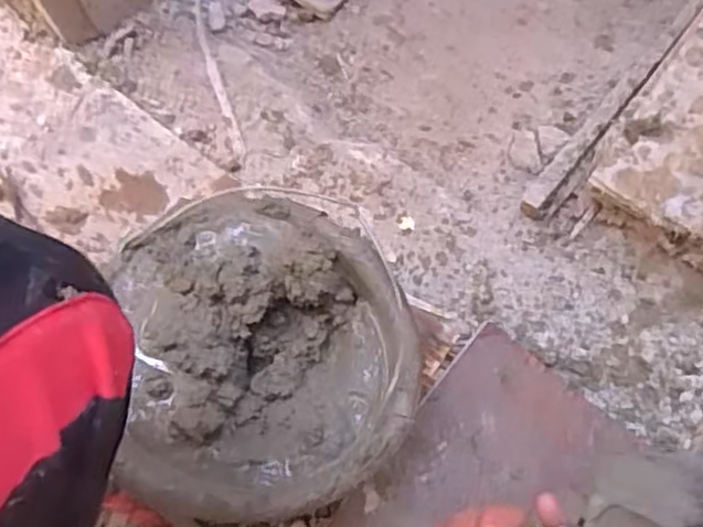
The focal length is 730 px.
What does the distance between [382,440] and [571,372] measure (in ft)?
0.879

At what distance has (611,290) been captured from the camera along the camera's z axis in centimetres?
74.0

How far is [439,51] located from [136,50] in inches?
13.78

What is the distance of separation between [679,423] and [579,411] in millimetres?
109

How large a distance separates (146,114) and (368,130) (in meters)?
0.240

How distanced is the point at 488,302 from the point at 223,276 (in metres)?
0.291

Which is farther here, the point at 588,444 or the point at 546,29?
the point at 546,29

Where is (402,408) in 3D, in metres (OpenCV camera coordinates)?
(0.039, 0.110, 0.547)

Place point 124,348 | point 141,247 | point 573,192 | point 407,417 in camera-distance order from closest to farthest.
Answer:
point 124,348 → point 407,417 → point 141,247 → point 573,192

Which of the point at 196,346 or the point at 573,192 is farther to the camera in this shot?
the point at 573,192

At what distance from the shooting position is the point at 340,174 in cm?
81.7

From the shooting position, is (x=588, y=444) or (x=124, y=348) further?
(x=588, y=444)

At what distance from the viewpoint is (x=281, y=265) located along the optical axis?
0.601 metres

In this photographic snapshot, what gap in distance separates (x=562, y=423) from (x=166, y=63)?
585 millimetres

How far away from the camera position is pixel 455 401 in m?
0.667

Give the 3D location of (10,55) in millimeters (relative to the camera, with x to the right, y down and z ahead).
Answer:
(-352, -216, 855)

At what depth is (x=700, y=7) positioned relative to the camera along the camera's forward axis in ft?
2.745

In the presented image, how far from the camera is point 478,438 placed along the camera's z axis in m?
0.653

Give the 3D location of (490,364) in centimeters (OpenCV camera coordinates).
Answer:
(13.1, 9.5, 67.2)

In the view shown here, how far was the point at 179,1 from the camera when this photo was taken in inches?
35.92

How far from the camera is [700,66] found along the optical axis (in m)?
0.773

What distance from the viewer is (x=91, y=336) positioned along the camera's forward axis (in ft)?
1.120

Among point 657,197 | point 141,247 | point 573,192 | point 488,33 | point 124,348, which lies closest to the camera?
point 124,348
